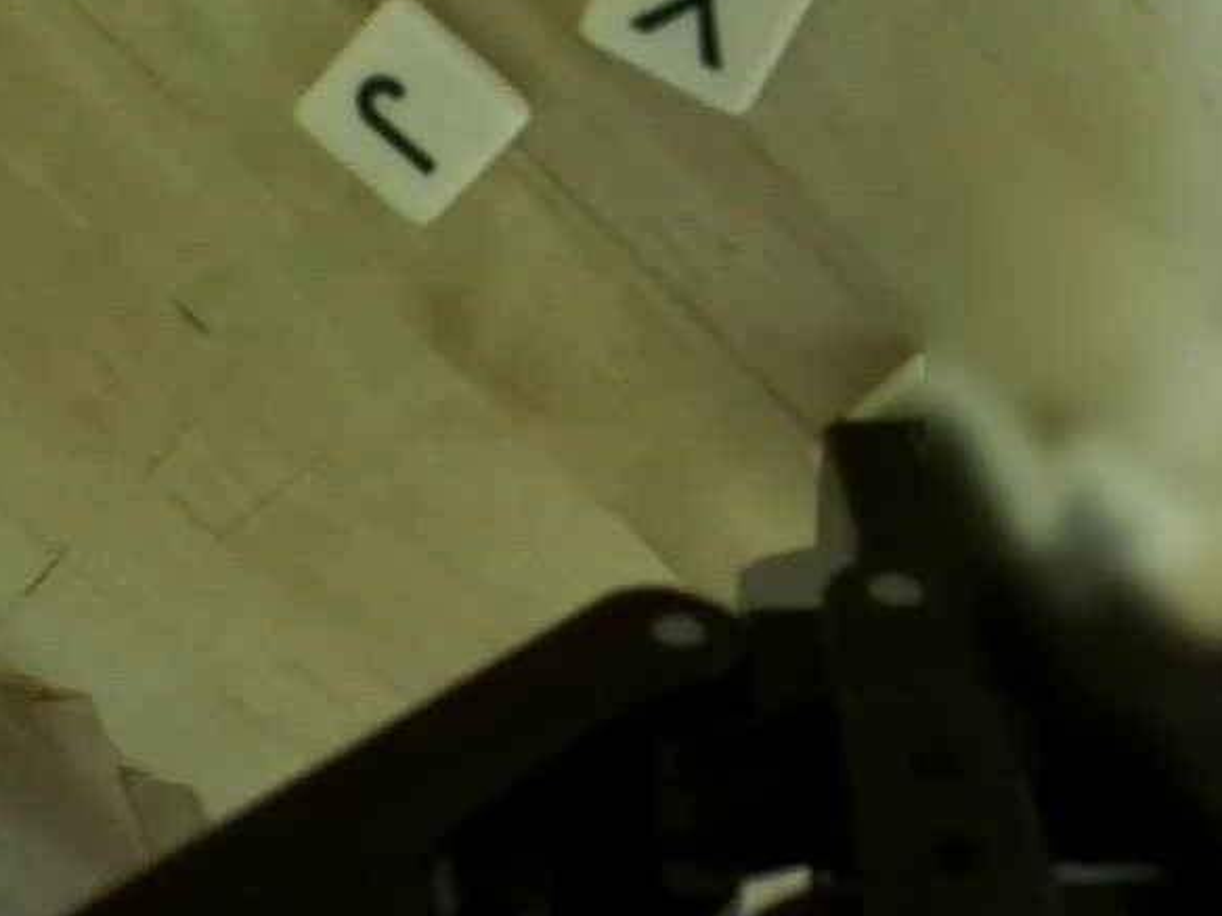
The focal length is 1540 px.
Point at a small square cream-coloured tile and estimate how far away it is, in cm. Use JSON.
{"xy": [413, 112], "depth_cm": 16.0}
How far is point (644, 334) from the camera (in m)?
0.174
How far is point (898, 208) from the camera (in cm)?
16.0
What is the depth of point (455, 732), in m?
0.107
